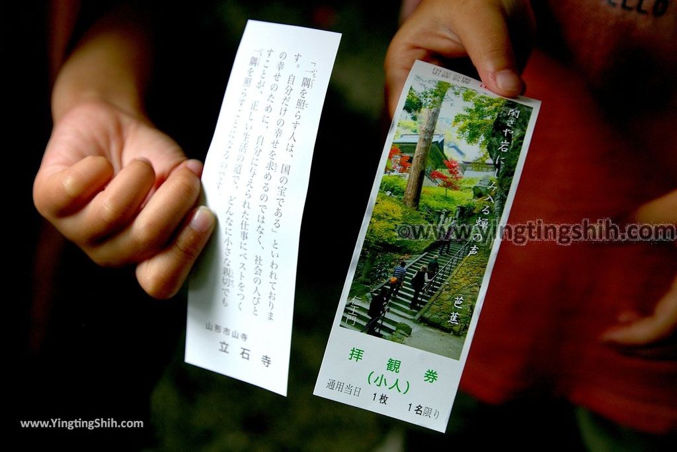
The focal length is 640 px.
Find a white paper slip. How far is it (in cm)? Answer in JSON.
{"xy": [258, 204], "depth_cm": 27.0}
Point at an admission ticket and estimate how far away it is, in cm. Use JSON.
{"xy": [428, 248], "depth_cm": 24.5}
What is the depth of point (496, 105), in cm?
24.7
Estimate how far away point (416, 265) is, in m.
0.24
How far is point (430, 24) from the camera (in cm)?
26.6
